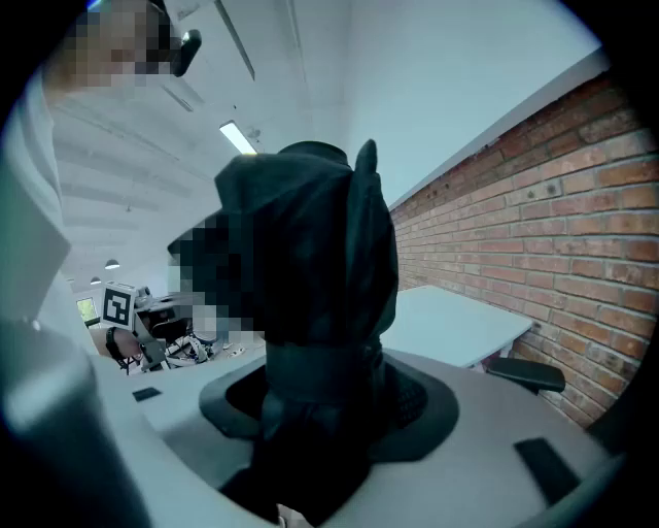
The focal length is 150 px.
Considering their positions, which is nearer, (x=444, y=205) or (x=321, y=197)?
(x=321, y=197)

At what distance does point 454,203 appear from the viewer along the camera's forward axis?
2.208 feet

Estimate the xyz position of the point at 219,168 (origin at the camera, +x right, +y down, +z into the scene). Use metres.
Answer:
(-2.133, -1.924, 2.338)

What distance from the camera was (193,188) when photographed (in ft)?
8.413

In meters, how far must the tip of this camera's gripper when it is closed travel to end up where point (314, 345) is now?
0.046

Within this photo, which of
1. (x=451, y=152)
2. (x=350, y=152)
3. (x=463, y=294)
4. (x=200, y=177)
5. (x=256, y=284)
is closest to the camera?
(x=256, y=284)

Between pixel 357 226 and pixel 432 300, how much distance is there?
0.944 metres

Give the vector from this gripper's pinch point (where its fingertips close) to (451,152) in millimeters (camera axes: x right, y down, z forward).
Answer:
(507, -532, 351)

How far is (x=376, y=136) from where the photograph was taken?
1045 mm

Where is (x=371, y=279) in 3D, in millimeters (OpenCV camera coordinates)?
(18, 5, 67)

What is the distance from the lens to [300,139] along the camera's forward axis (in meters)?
2.115

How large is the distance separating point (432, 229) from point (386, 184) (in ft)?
1.774

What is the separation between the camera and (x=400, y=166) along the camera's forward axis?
34.80 inches

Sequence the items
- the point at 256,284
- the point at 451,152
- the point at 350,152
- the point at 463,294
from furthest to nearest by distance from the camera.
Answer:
the point at 350,152 > the point at 463,294 > the point at 451,152 > the point at 256,284

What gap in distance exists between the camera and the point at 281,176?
5.9 cm

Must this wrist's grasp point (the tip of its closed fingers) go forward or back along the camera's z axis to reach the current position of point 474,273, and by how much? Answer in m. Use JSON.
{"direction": "forward", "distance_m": 0.519}

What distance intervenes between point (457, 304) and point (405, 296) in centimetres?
34.3

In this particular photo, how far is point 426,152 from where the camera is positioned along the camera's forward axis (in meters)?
0.600

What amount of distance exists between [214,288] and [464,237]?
0.971 metres

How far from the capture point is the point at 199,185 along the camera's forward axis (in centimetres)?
256.9

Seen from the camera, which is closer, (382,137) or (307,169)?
(307,169)

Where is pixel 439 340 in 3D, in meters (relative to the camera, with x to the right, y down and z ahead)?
(0.388, 0.259, 0.461)

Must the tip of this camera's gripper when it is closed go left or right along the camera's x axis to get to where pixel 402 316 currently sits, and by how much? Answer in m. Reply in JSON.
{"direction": "right", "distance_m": 0.365}

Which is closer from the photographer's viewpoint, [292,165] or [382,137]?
[292,165]

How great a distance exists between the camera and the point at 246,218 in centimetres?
5.7

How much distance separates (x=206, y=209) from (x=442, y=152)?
13.617 feet

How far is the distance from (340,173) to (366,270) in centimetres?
4.5
